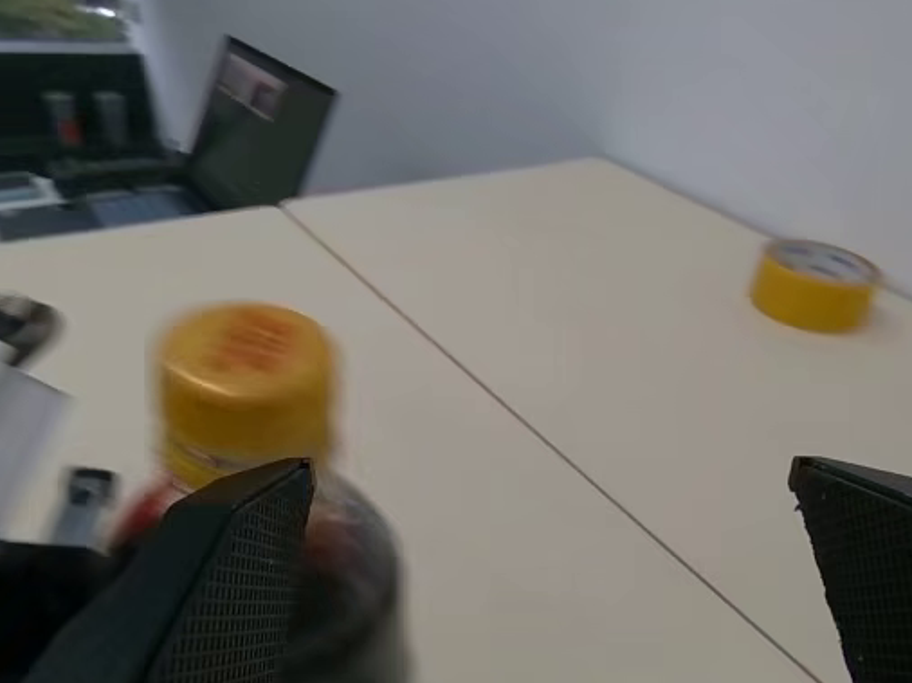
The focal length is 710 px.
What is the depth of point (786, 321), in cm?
54.2
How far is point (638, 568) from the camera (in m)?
0.324
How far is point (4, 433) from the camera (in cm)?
12.6
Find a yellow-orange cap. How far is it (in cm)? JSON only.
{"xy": [244, 375], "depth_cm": 11.9}
